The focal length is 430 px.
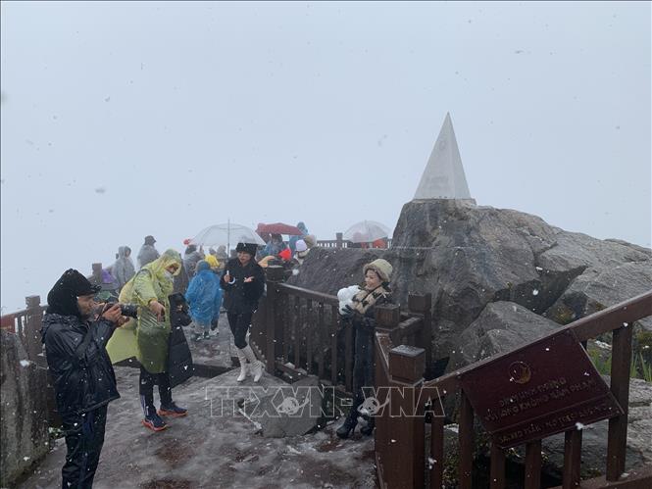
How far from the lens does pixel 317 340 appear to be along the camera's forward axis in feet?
19.5

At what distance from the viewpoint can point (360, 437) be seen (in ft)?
15.2

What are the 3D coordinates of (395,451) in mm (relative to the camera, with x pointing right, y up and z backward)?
(488, -1450, -2982)

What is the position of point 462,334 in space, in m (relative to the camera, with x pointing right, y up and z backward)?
(1.65, -1.09, -5.16)

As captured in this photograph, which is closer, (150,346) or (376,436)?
(376,436)

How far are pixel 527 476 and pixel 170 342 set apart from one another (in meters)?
3.85

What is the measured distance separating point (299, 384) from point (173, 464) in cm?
172

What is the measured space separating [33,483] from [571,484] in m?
4.43

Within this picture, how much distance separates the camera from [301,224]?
16547mm

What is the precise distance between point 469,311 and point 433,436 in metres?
2.73

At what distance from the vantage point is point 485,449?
3.33m

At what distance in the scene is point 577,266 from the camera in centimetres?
585

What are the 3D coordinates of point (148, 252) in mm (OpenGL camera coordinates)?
(-5004, -221, -12000)

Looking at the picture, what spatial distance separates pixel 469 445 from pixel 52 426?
15.9 ft

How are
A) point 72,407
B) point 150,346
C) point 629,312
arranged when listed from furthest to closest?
point 150,346, point 72,407, point 629,312

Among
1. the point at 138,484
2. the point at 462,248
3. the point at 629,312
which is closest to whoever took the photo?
the point at 629,312

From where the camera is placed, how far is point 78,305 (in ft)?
10.8

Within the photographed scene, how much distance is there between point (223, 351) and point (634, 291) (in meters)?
6.98

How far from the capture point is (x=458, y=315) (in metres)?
5.39

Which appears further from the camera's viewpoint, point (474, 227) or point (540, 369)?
point (474, 227)

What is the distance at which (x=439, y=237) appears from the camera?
20.2 feet

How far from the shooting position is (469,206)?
645 cm

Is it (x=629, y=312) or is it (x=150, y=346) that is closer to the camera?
(x=629, y=312)
